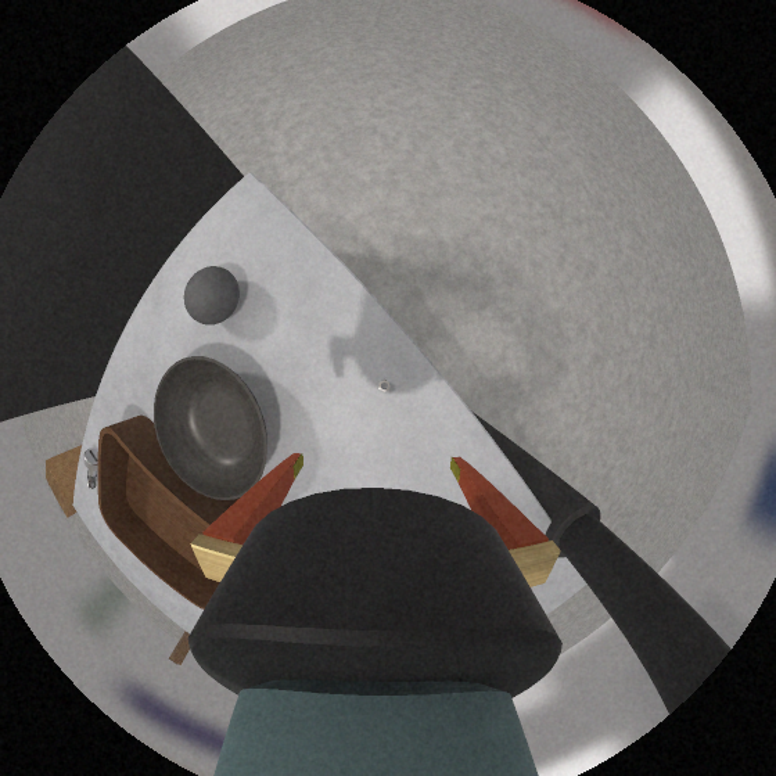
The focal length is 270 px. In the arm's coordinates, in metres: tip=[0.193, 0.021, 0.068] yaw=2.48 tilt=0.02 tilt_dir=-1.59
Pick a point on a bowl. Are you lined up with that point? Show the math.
Bowl: pixel (209, 428)
Where the gripper would land: (379, 408)
Gap right in the picture ≈ -0.185 m
Gap up in the picture ≈ -0.030 m
Picture right, in the arm's axes = (cos(yaw), sin(yaw)) = (cos(2.48), sin(2.48)) = (-0.789, 0.614)
Picture up, in the arm's axes = (-sin(yaw), cos(yaw)) = (-0.614, -0.789)
Move = gap right × picture right + gap up × picture up = -0.185 × (-0.789, 0.614) + (-0.030) × (-0.614, -0.789) = (0.164, -0.090) m
Target = tip + move = (0.193, 0.021) + (0.164, -0.090) = (0.357, -0.069) m
Distance to move = √(0.164² + (-0.090)²) = 0.187 m
Lined up (within 0.02 m)? 0.187 ≥ 0.02, so no
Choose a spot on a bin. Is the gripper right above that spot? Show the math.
Bin: pixel (151, 509)
Where the gripper would land: (379, 408)
Gap right in the picture ≈ -0.345 m
Gap up in the picture ≈ -0.176 m
Picture right, in the arm's axes = (cos(yaw), sin(yaw)) = (cos(2.48), sin(2.48)) = (-0.789, 0.614)
Picture up, in the arm's axes = (-sin(yaw), cos(yaw)) = (-0.614, -0.789)
Move = gap right × picture right + gap up × picture up = -0.345 × (-0.789, 0.614) + (-0.176) × (-0.614, -0.789) = (0.380, -0.073) m
Target = tip + move = (0.193, 0.021) + (0.380, -0.073) = (0.573, -0.052) m
Distance to move = √(0.380² + (-0.073)²) = 0.387 m
Lined up (within 0.02 m)? 0.387 ≥ 0.02, so no
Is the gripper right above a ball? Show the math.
Ball: pixel (211, 295)
Where the gripper would land: (379, 408)
Gap right in the picture ≈ -0.146 m
Gap up in the picture ≈ 0.101 m
Picture right, in the arm's axes = (cos(yaw), sin(yaw)) = (cos(2.48), sin(2.48)) = (-0.789, 0.614)
Picture up, in the arm's axes = (-sin(yaw), cos(yaw)) = (-0.614, -0.789)
Move = gap right × picture right + gap up × picture up = -0.146 × (-0.789, 0.614) + 0.101 × (-0.614, -0.789) = (0.053, -0.169) m
Target = tip + move = (0.193, 0.021) + (0.053, -0.169) = (0.246, -0.148) m
Distance to move = √(0.053² + (-0.169)²) = 0.177 m
Lined up (within 0.02 m)? 0.177 ≥ 0.02, so no
